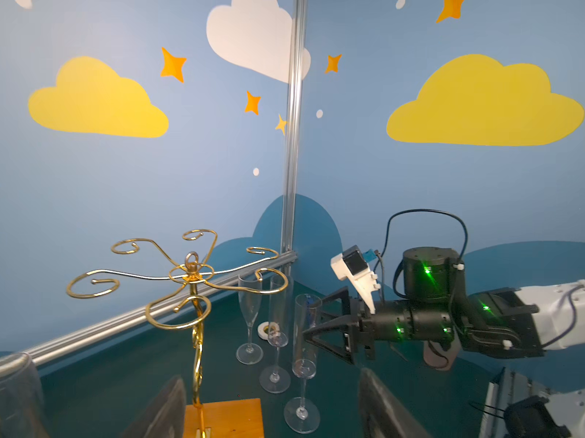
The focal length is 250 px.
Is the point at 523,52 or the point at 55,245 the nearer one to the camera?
the point at 55,245

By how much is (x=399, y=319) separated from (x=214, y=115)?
651 mm

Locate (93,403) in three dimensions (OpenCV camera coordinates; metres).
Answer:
(-0.399, 0.342, 0.421)

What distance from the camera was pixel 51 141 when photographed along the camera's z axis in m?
0.440

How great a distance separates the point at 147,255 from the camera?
61.3 centimetres

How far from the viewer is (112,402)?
42.9 centimetres

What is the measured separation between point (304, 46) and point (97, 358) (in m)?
1.047

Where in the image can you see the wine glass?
(303,364)

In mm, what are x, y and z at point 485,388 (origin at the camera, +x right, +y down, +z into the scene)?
(442, 367, 576)

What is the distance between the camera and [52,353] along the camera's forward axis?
439 mm

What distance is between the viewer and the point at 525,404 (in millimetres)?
380

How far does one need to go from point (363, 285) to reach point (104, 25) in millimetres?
657

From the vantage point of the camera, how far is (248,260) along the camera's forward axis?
0.913 meters

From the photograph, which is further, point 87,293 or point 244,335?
point 244,335

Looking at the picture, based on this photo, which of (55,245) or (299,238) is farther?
(299,238)

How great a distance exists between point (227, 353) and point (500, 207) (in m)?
0.723

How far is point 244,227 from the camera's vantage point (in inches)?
34.15

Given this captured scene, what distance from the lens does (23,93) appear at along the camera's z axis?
0.406 m
